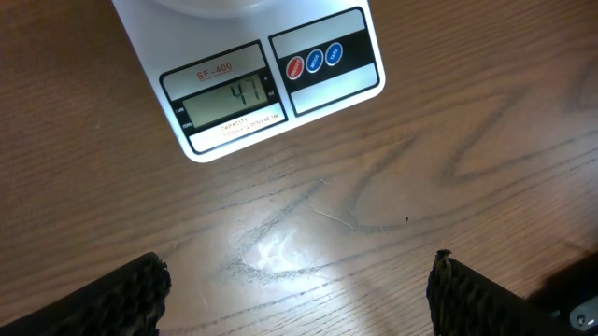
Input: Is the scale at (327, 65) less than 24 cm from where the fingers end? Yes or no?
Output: Yes
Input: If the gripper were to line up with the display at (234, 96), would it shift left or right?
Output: Left
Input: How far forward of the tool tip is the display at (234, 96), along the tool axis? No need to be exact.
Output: 5 in
